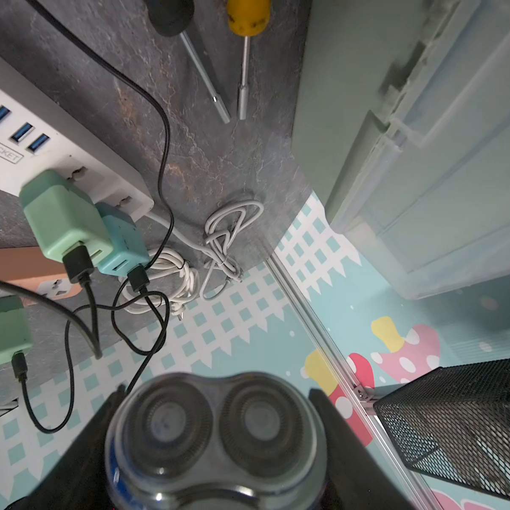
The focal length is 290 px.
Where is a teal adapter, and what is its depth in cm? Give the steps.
Position in the image: (129, 256)
Edges: (122, 211), (123, 277)
Size in pixels = sqrt((123 - 122)^2 + (277 - 211)^2) = 66 px
Real size: about 4.9 cm
Depth = focal length * real size / size in pixels = 290 * 4.9 / 66 = 21.5 cm
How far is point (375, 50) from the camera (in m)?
0.158
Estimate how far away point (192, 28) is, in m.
0.177
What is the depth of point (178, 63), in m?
0.191
